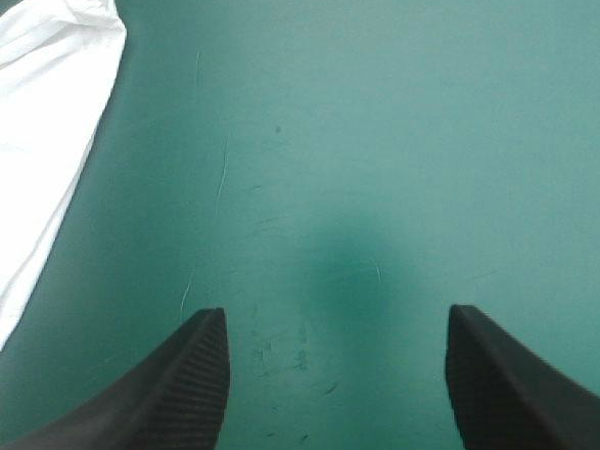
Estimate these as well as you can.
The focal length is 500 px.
(1) What's the approach distance from the fingertips to the T-shirt near <42, 122>, in meters? Digits only.
Solution: 0.202
(2) Side of the T-shirt near <42, 122> with respect to the end effector: left or right?
Solution: left
